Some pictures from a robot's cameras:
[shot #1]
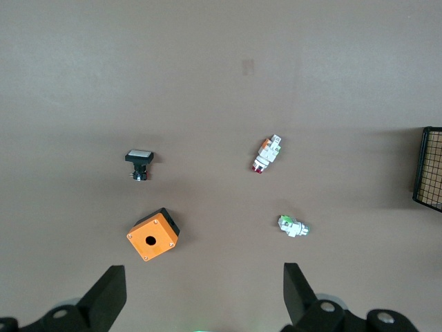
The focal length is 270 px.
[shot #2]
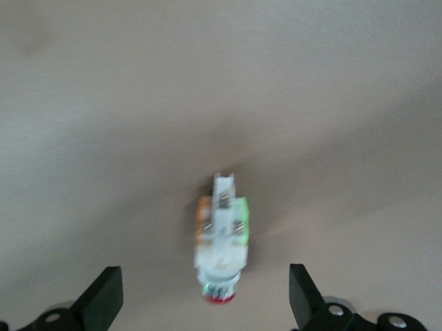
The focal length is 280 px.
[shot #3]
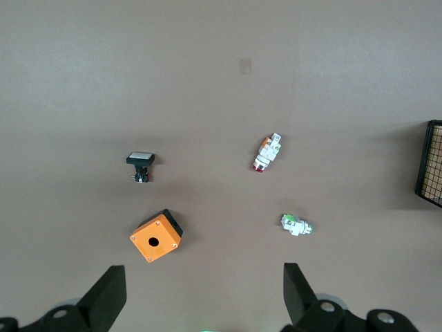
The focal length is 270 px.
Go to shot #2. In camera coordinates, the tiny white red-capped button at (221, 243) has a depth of seven inches.
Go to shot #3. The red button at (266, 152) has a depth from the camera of twenty-one inches.
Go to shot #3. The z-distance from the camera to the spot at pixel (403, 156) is twenty-two inches.
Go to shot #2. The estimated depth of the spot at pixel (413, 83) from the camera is seven inches.
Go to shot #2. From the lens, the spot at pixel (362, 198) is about eight inches away.
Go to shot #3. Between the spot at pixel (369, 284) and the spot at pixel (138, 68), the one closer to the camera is the spot at pixel (138, 68).
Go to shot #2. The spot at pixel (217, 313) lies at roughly nine inches from the camera.
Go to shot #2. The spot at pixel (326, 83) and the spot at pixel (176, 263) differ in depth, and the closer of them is the spot at pixel (326, 83).
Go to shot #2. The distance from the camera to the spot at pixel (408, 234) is eight inches.
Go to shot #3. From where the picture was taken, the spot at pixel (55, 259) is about twenty-five inches away.
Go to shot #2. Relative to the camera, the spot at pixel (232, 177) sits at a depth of seven inches.
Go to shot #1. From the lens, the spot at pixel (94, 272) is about twenty-five inches away.
